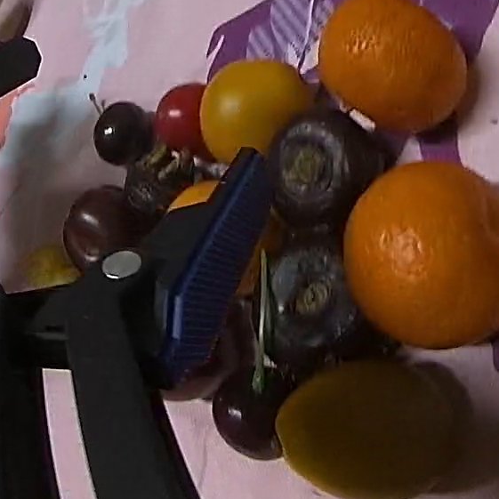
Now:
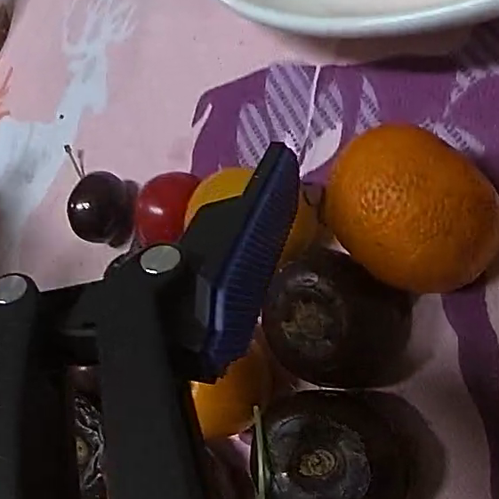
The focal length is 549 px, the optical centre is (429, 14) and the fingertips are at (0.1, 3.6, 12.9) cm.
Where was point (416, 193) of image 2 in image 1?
[388, 26]
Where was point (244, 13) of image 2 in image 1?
out of view
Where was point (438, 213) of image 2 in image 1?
[406, 44]
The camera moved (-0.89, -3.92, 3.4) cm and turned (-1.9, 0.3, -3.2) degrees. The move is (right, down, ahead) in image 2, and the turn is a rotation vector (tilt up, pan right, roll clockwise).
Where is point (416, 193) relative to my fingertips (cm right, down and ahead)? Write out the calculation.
Same point in image 1: (388, 26)
Lens distortion: small
Corrected for the turn = (388, 26) rotated by (1.9, -0.3, 3.2) degrees = (385, 5)
Disparity in y = 5 - 193 = -188 px
Pixels from centre = 5 - 14 = -9 px
Depth = (focal length * move down - pixels from centre * move ahead) / disparity = (549 * (-3.92) - (-9) * 3.4) / (-188) = (-2152.08 - (-30.6)) / (-188) = -2121.48 / (-188) = 11.3 cm
Right of the camera = (x - centre x) * depth / focal length = (416 - 429) * 11.3 / 549 = -0.3 cm
Down from the camera = (y - centre y) * depth / focal length = (193 - 14) * 11.3 / 549 = 3.7 cm
Offset = (right, down, depth) - fingertips = (-0.3, 3.7, 11.3) - (0.1, 3.6, 12.9) = (-0.4, 0.1, -1.6) cm
Between the fingers? yes
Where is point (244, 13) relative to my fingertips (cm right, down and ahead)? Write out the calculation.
Same point in image 1: out of view, so can't triangulate
Estimated depth ~ 16.9 cm
Right of the camera ~ -5.9 cm
Down from the camera ~ 0.0 cm
Offset = (right, down, depth) - fingertips = (-5.9, 0.0, 16.9) - (0.1, 3.6, 12.9) = (-6.0, -3.6, 4.0) cm
Between the fingers? no
